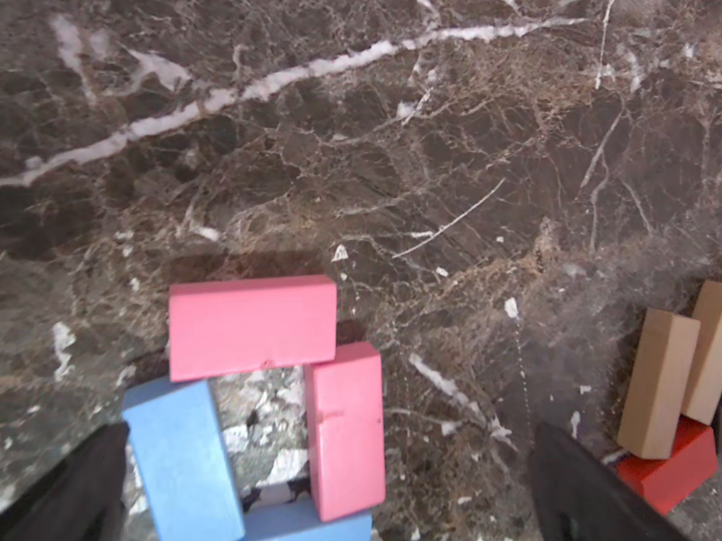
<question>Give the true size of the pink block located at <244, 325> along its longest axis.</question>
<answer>close to 0.058 m</answer>
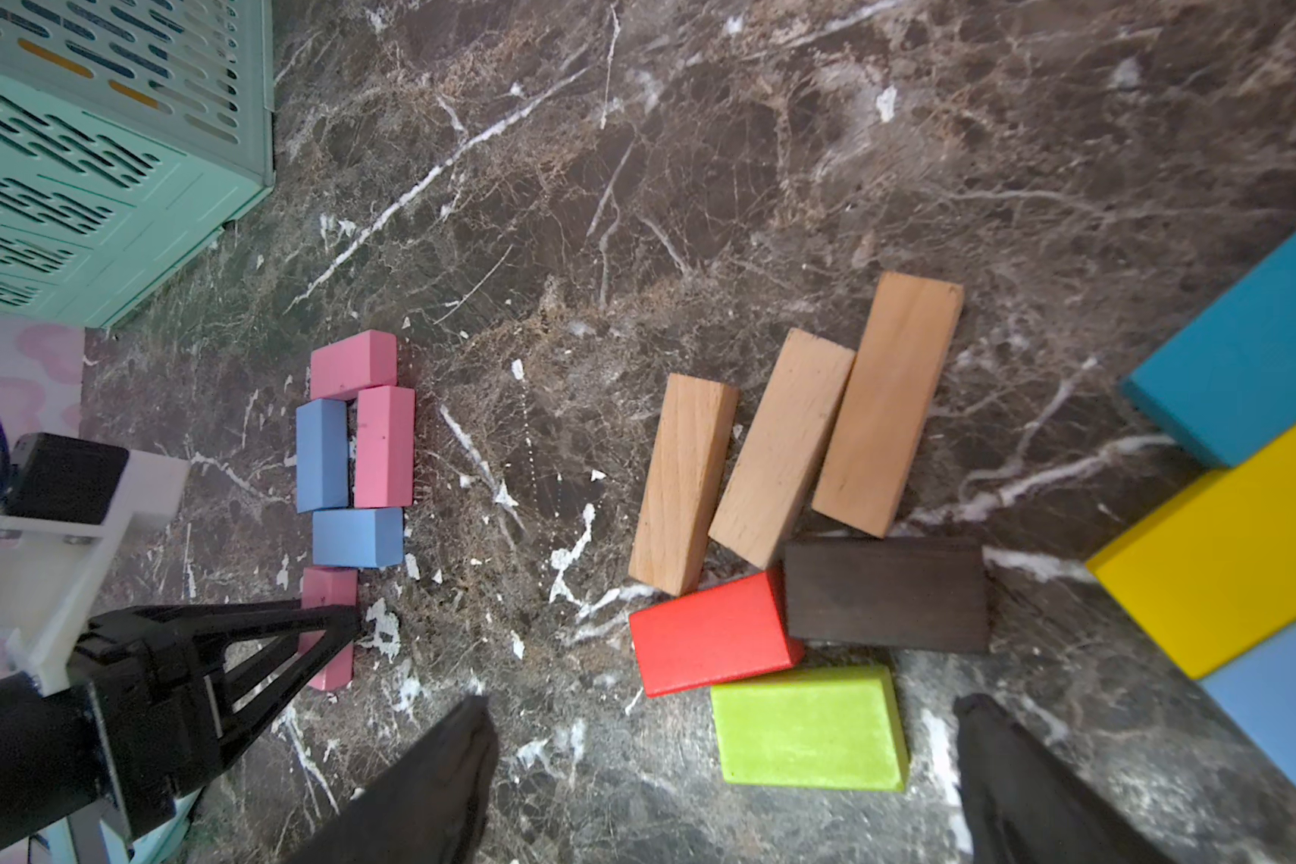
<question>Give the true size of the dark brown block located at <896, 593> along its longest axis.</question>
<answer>close to 0.059 m</answer>
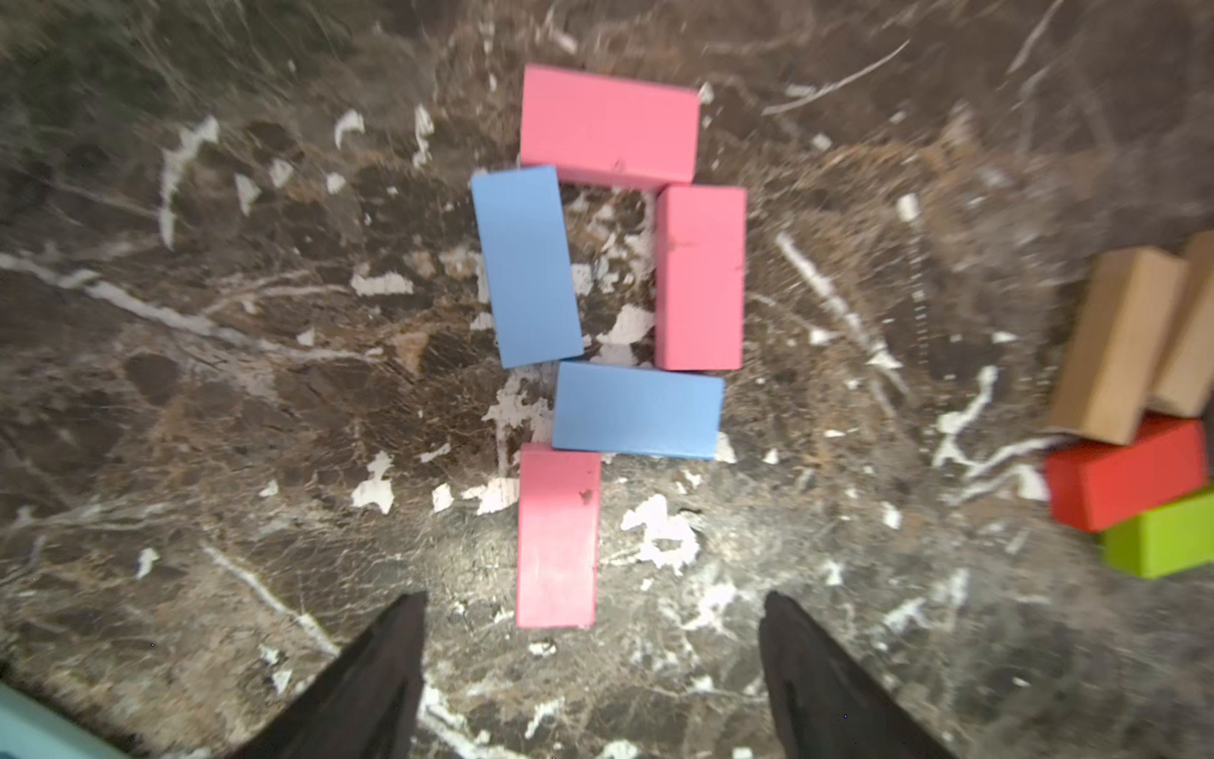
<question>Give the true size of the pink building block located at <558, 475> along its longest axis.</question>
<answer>close to 0.060 m</answer>
